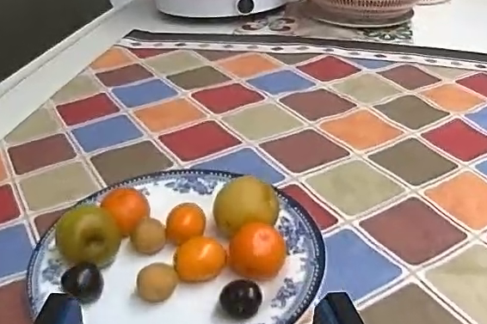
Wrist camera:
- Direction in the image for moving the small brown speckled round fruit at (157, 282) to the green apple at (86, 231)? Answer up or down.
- Up
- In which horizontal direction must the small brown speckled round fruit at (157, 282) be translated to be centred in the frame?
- Right
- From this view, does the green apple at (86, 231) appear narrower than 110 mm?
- Yes
